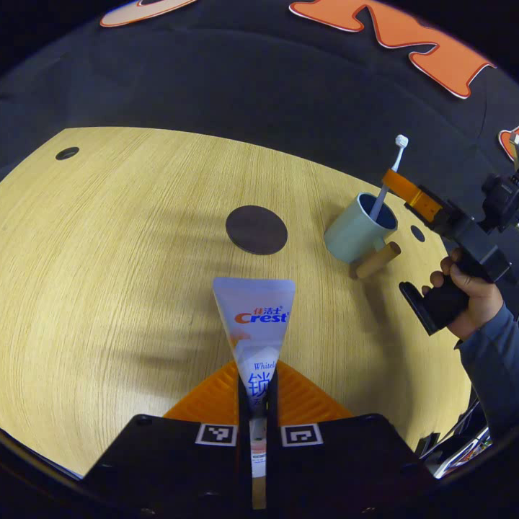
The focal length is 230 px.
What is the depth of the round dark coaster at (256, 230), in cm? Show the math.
Real span: about 9.8 cm
Edge pixels: (225, 230), (287, 230)
Span in pixels = 287 - 225 = 62 px
Depth = focal length * real span / span in pixels = 230 * 9.8 / 62 = 36.4 cm
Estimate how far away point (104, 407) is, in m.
0.160
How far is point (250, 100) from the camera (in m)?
0.381
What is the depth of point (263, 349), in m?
0.105
